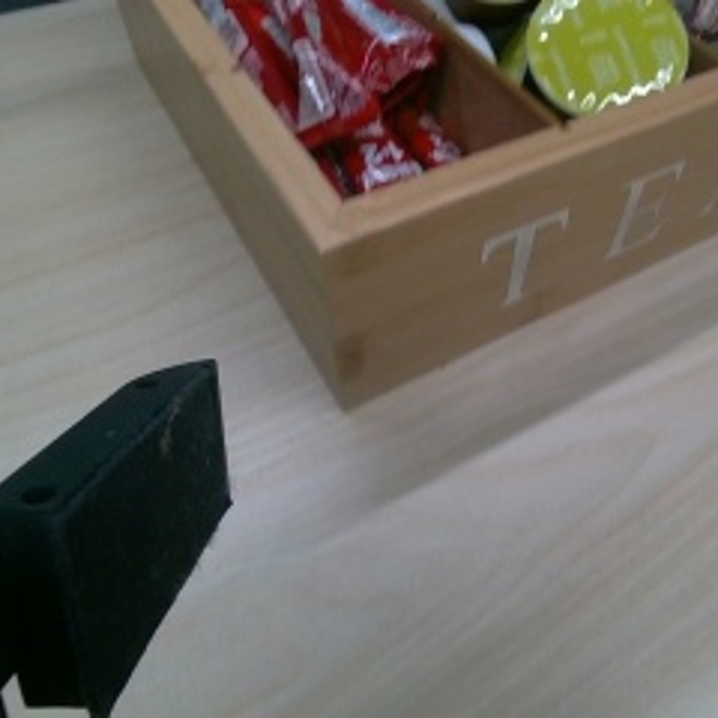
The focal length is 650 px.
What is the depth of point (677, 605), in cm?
18.2
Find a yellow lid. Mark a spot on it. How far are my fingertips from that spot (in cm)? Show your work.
Where the fingertips would meet: at (501, 402), depth ≈ 11.4 cm
Yellow lid: at (605, 49), depth ≈ 20.9 cm
Ahead = object depth - fingertip depth = 20.9 - 11.4 = 9.5 cm
Right of the fingertips ≈ 4.2 cm
Down from the fingertips ≈ -10.8 cm
Distance = √(ahead² + right² + down²) = √(9.5² + 4.2² + (-10.8)²) = 15.0 cm
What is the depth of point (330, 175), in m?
0.192
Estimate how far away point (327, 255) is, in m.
0.153
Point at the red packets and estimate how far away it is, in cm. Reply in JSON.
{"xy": [336, 67], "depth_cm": 18.2}
